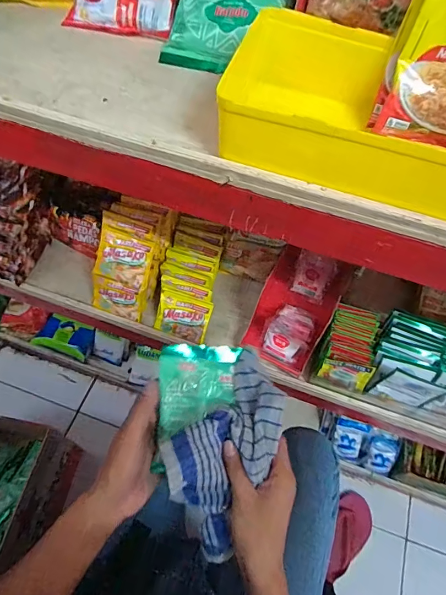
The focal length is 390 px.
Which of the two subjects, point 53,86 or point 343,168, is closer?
point 343,168

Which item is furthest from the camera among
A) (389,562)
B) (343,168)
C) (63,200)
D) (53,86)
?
(389,562)

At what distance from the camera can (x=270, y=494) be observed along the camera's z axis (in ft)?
1.37

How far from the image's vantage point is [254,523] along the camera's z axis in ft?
1.34

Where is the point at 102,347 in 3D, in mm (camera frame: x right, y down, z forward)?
(-321, 134, 1035)

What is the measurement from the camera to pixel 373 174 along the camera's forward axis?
0.28m

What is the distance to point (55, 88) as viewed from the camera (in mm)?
350

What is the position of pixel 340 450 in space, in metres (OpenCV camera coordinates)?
(0.285, 0.370, 0.941)

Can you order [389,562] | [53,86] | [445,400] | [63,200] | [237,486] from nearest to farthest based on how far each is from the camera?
[53,86] < [237,486] < [445,400] < [63,200] < [389,562]

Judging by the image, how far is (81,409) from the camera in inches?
41.72

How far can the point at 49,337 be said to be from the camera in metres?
0.99

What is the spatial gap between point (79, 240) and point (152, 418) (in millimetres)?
395

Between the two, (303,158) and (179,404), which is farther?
(179,404)

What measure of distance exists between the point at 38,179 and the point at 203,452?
0.50m

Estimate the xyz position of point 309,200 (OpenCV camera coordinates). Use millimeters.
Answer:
(67, -75, 300)

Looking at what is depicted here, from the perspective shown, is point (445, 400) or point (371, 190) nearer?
point (371, 190)

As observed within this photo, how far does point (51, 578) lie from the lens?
37.8 cm

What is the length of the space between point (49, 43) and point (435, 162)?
375mm

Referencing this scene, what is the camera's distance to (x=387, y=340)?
57.5cm

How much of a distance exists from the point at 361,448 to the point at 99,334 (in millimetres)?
724

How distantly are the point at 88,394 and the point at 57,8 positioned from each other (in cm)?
90.3

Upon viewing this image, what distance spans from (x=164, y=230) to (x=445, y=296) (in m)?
0.50

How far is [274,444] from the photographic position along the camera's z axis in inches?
16.21
